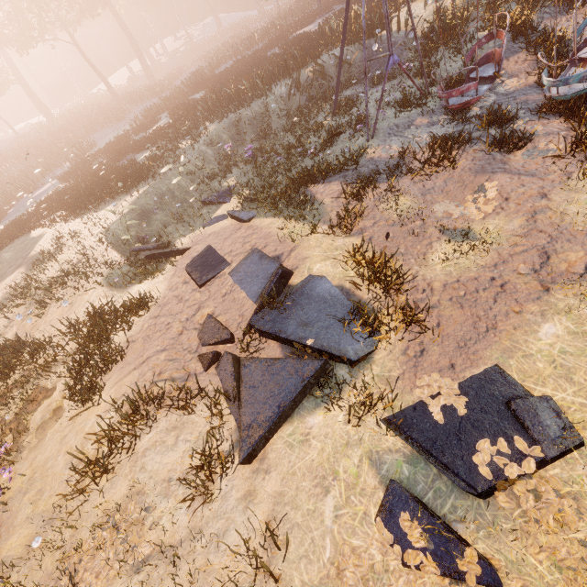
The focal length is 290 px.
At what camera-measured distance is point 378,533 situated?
3.37 m

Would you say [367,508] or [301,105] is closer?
[367,508]

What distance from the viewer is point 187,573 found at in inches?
145

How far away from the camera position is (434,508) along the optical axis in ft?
10.9

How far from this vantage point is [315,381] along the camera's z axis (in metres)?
4.43

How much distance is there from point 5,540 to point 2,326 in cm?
819

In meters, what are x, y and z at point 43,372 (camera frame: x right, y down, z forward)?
(-6.47, 2.05, 7.60)

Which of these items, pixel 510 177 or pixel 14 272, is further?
pixel 14 272

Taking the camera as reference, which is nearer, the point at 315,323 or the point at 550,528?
the point at 550,528

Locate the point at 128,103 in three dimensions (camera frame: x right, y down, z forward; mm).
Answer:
(-22665, -26201, 40406)

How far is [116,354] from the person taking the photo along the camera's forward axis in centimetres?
741

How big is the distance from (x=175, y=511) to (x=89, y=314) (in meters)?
6.37

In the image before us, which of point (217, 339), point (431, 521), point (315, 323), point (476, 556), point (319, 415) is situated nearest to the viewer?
point (476, 556)

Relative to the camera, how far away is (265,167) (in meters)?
11.7

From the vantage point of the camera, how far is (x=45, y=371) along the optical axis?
280 inches

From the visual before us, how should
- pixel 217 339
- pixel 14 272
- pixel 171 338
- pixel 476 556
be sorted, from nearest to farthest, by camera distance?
pixel 476 556, pixel 217 339, pixel 171 338, pixel 14 272

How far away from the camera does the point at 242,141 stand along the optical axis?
48.9ft

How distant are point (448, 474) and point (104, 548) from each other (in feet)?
15.4

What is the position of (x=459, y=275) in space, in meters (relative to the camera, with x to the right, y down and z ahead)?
(2.91, -0.31, 5.13)

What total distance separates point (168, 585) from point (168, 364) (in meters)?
3.59

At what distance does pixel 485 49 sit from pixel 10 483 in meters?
17.8

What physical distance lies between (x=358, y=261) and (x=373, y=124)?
7049mm

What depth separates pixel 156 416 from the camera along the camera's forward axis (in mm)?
5262
